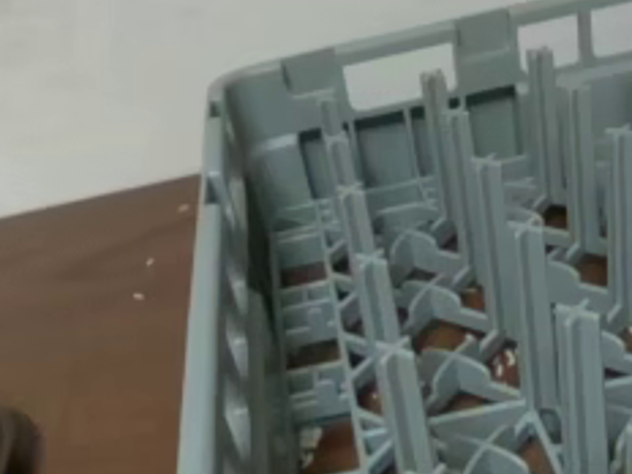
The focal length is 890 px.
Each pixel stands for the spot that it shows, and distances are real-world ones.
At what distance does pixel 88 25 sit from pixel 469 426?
0.378 meters

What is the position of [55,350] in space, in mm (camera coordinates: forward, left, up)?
(457, 136, -59)

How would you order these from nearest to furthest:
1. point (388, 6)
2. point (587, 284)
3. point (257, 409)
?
point (257, 409)
point (587, 284)
point (388, 6)

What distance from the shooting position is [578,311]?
0.248 meters

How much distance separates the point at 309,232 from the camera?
479 mm

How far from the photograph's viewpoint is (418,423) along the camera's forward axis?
0.250 metres

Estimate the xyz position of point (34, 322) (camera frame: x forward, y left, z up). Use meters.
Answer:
(0.484, 0.156, -0.048)

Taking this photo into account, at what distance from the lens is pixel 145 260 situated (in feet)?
1.711

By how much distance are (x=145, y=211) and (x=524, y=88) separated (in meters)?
0.255

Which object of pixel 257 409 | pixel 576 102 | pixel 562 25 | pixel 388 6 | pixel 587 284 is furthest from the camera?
pixel 388 6

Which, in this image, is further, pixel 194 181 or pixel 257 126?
pixel 194 181

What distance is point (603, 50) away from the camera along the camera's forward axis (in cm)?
49.6

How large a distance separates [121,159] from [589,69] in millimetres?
310

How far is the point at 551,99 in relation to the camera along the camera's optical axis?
451mm

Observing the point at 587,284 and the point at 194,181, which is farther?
the point at 194,181

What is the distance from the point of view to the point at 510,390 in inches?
13.07

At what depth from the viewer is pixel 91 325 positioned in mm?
469

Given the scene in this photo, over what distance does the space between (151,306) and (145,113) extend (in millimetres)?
171

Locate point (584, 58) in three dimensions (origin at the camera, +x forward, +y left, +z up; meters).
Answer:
(0.473, -0.142, 0.094)

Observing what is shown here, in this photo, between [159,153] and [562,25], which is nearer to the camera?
[562,25]

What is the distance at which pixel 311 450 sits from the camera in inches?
13.44

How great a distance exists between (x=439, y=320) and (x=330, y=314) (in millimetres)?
51

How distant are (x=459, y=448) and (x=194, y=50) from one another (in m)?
0.355
